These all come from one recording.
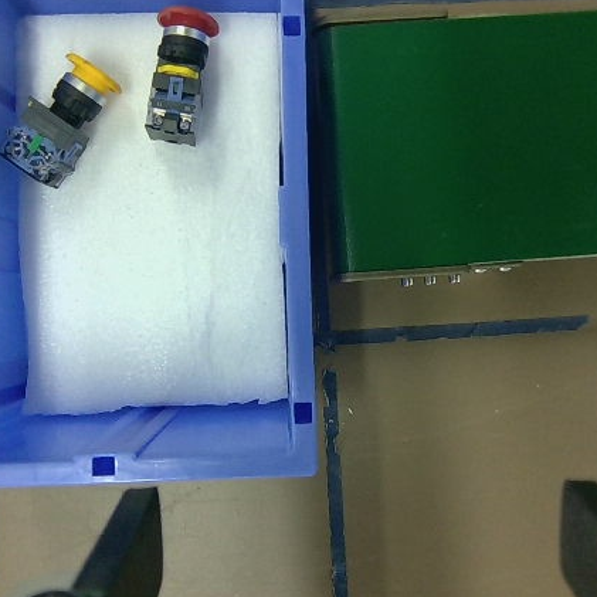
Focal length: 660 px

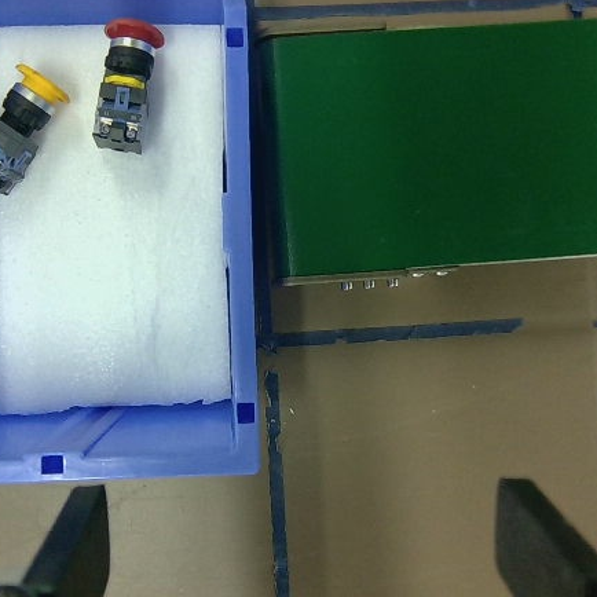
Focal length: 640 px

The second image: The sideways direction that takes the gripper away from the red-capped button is right.
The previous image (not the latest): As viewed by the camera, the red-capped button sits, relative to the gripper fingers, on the left.
